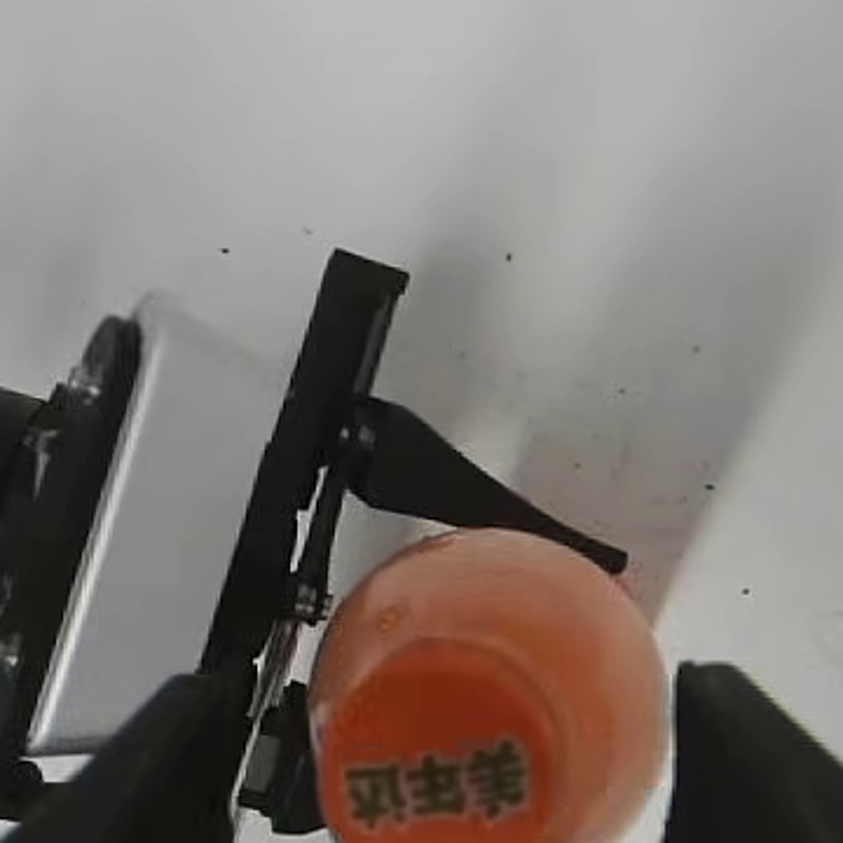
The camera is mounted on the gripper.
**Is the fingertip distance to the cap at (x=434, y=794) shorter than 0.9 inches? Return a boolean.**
true

